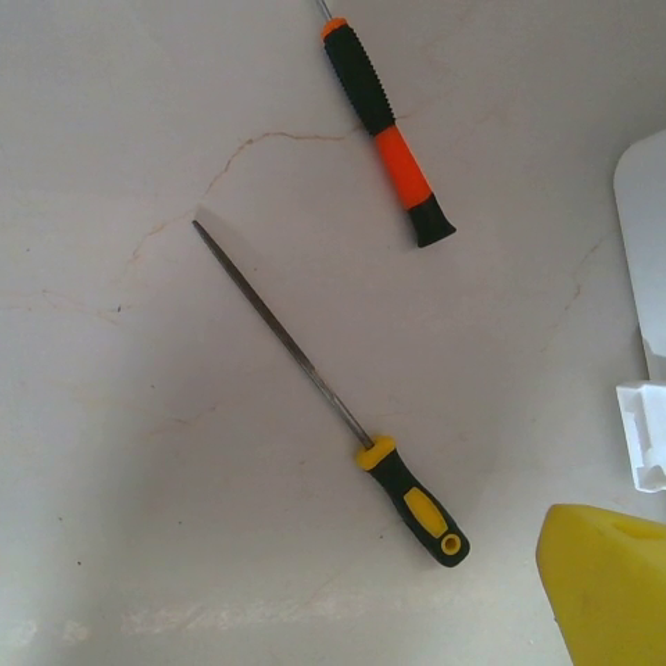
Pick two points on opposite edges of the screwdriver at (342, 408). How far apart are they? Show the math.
Physical size ~ 16.6 cm
Edges: (206, 230), (459, 562)
Size in the image = sqrt((459 - 206)**2 + (562 - 230)**2) = 417 px
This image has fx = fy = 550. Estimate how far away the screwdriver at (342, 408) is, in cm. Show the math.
Depth = focal length * physical size / size in the image = 550 * 16.6 / 417 = 21.9 cm
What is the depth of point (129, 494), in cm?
20.7
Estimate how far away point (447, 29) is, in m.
0.224
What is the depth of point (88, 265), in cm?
20.2
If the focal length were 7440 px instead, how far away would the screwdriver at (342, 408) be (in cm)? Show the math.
Depth = focal length * physical size / size in the image = 7440 * 16.6 / 417 = 296.2 cm
